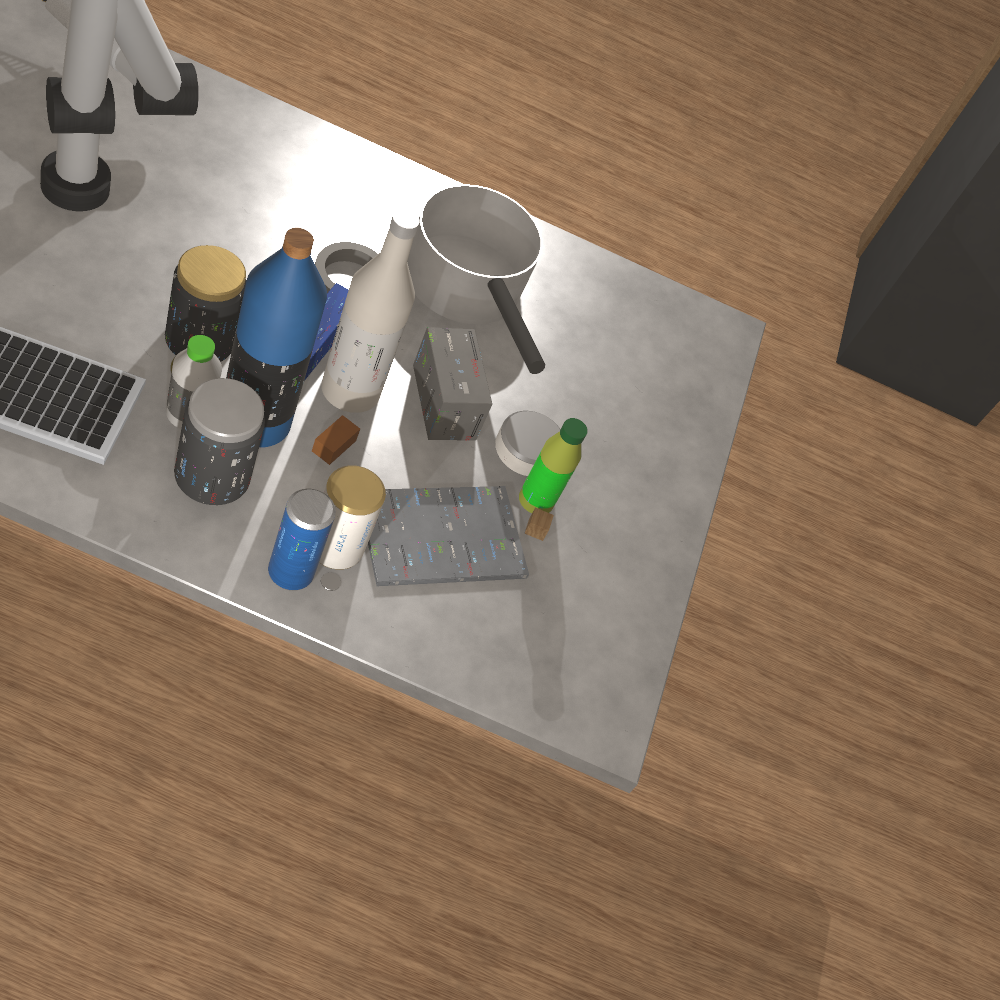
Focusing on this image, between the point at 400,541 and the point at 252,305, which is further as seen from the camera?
the point at 400,541

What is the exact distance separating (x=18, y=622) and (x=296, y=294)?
0.94 meters

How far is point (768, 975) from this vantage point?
2.18m

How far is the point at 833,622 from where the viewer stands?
262.1 cm

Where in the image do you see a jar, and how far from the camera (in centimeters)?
(205,299), 162.4 centimeters

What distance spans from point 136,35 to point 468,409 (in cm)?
58.0

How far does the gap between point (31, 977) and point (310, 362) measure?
35.86 inches

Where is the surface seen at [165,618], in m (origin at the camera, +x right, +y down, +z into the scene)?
(-0.533, 0.189, 2.229)

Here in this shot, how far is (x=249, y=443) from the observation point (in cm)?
153.1

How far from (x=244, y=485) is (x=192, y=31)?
179.0 cm

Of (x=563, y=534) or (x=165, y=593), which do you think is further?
(x=165, y=593)

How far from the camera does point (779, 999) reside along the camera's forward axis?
2163 mm

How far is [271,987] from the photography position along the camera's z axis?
1.96m

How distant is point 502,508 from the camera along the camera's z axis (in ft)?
5.63

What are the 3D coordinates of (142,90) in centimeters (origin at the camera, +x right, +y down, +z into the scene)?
(-45.9, -52.5, 179.5)

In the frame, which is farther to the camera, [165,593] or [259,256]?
[165,593]

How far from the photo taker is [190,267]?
1630 mm

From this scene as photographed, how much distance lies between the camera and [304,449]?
5.556 ft
